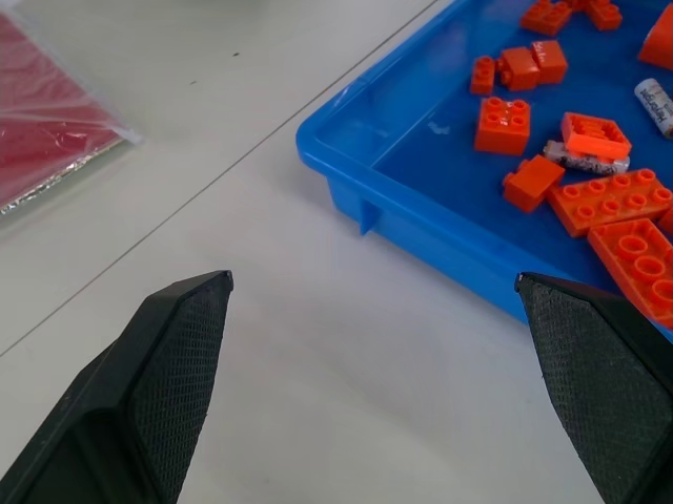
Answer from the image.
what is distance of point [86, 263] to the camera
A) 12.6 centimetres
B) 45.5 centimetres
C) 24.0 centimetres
C

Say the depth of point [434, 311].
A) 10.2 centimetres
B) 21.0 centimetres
B

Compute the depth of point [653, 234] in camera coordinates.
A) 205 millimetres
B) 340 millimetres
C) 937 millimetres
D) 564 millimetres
A

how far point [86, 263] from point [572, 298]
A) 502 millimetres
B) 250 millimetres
B

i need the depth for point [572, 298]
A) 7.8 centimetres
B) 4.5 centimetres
A

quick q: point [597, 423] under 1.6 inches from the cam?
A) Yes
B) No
B

